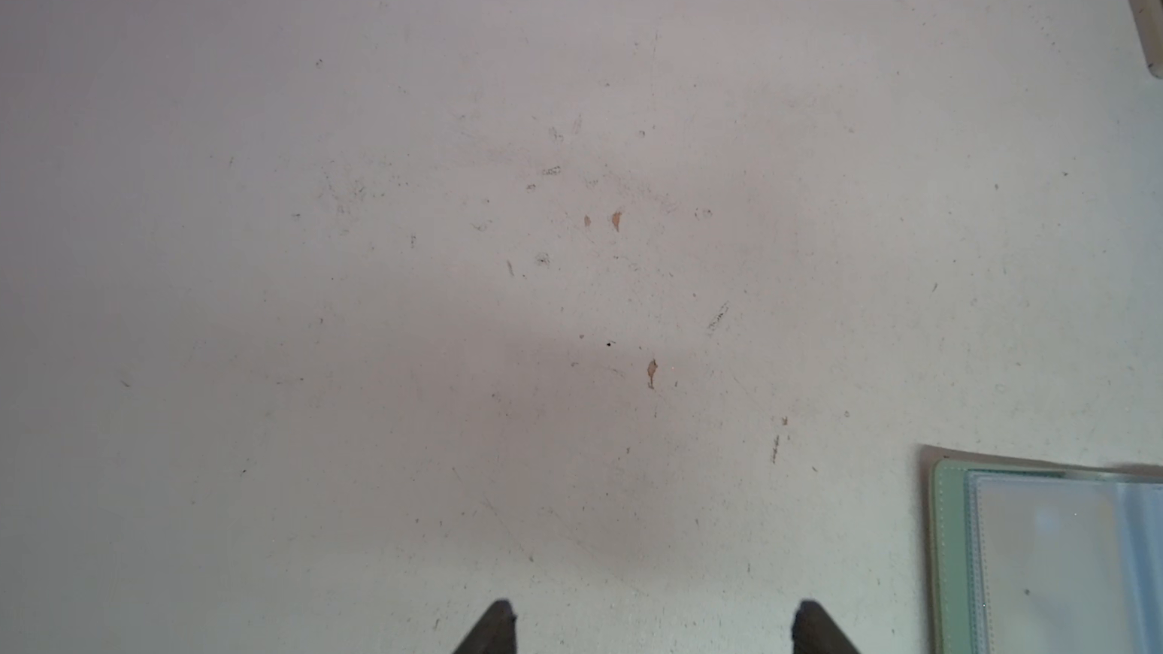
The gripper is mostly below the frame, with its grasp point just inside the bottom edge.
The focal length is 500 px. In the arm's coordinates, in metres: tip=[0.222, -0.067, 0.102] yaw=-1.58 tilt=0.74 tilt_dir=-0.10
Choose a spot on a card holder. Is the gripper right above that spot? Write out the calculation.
Card holder: pixel (1133, 631)
Going straight down, the gripper lands at: (628, 572)
Offset right in the picture ≈ 0.183 m
Offset up in the picture ≈ -0.019 m
Picture right, in the arm's axes = (cos(yaw), sin(yaw)) = (cos(-1.58), sin(-1.58)) = (-0.009, -1.000)
Picture up, in the arm's axes = (-sin(yaw), cos(yaw)) = (1.000, -0.009)
Move = offset right × picture right + offset up × picture up = 0.183 × (-0.009, -1.000) + (-0.019) × (1.000, -0.009) = (-0.021, -0.183) m
New position = tip + move = (0.222, -0.067) + (-0.021, -0.183) = (0.201, -0.250) m
Distance to move = √((-0.021)² + (-0.183)²) = 0.184 m
Lined up (within 0.02 m)? 0.184 ≥ 0.02, so no
